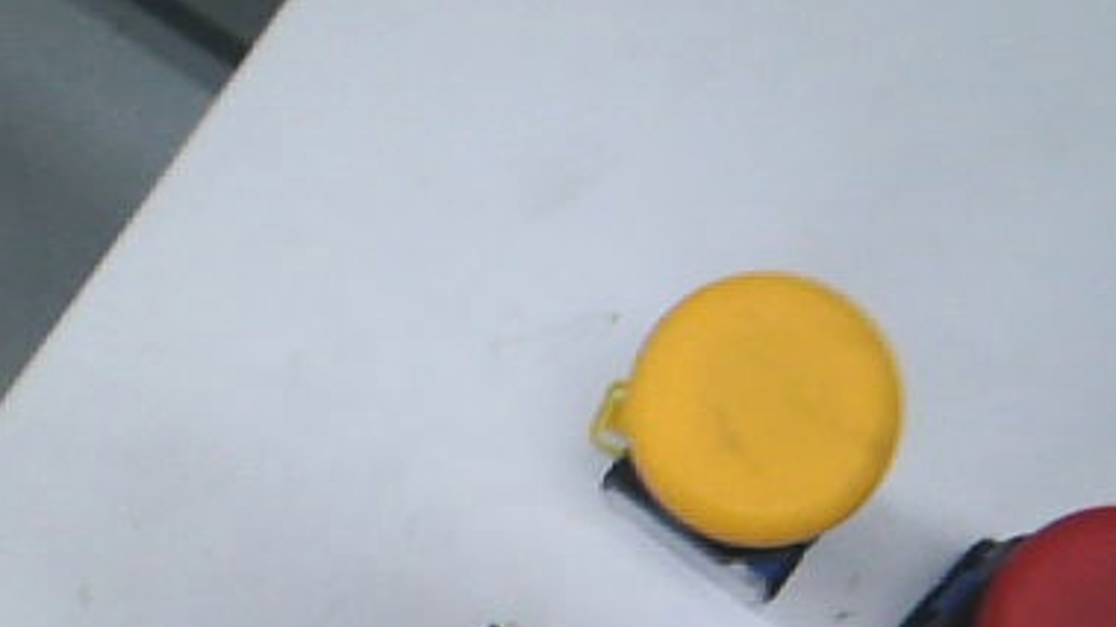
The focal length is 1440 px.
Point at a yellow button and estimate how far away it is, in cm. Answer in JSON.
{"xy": [758, 419], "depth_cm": 19.6}
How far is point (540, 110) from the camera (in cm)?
28.4
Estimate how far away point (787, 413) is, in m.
0.196
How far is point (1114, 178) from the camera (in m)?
0.278
